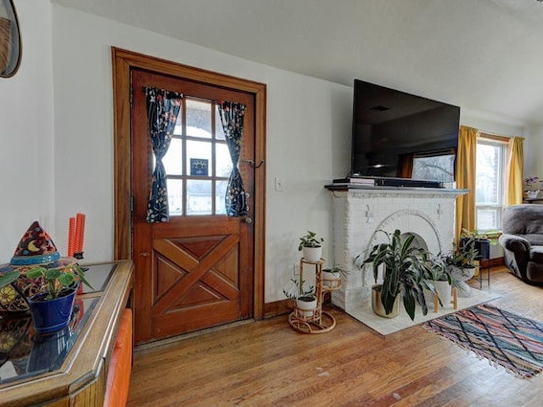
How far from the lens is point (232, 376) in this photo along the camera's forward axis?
1672 millimetres

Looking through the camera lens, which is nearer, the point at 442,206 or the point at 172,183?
the point at 172,183

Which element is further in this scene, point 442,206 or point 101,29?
point 442,206

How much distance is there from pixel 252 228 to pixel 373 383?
1.42 metres

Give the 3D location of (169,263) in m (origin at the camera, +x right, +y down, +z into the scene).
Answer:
(-0.80, 0.47, 2.09)

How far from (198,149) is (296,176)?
92cm

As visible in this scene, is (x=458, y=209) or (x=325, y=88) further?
(x=458, y=209)

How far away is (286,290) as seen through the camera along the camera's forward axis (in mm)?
2508

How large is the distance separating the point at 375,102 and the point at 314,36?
88cm

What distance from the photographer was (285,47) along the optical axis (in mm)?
2228

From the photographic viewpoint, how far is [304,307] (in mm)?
2225

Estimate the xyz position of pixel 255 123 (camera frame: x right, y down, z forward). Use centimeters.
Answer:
(-14, -71, 234)

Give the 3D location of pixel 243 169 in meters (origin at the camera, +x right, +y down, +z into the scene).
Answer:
(-0.24, -0.30, 2.32)

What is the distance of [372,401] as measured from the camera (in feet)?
4.76

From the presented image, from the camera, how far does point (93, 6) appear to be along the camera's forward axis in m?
1.75

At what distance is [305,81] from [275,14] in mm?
678

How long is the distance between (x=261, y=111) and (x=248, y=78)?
30 centimetres

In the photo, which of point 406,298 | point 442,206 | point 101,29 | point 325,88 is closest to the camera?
point 101,29

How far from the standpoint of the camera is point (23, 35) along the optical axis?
132 centimetres

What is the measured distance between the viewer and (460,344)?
197cm

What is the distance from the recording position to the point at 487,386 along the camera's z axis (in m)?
1.55

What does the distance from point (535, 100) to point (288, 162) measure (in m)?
4.09

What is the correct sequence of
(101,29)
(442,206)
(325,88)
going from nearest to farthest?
(101,29)
(325,88)
(442,206)
